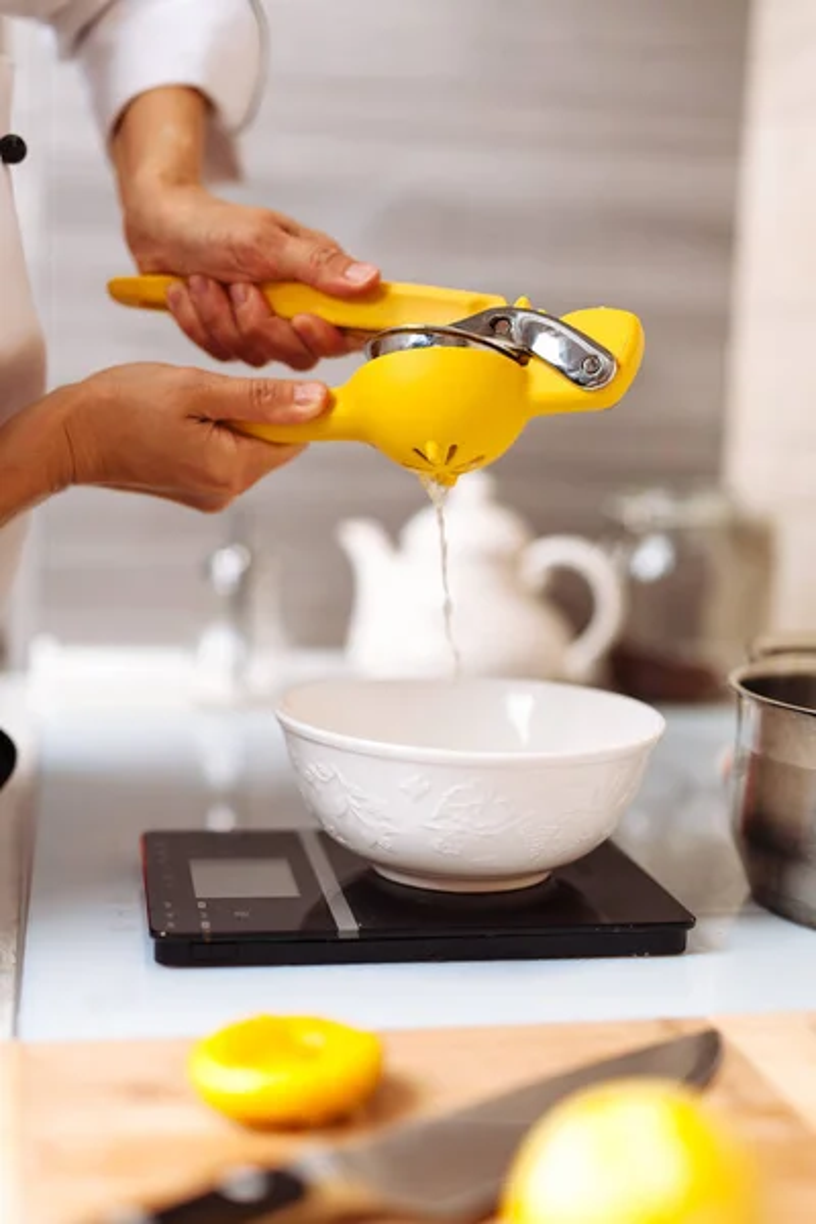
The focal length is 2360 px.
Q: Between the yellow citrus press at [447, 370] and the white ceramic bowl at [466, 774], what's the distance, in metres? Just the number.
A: 0.167
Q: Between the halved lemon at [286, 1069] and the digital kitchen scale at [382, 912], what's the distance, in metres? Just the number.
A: 0.183
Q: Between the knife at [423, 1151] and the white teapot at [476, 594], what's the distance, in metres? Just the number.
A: 0.686
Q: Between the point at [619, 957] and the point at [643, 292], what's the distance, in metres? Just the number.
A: 0.763
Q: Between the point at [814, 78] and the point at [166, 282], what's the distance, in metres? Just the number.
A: 0.596
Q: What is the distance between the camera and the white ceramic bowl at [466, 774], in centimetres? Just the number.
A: 96.2
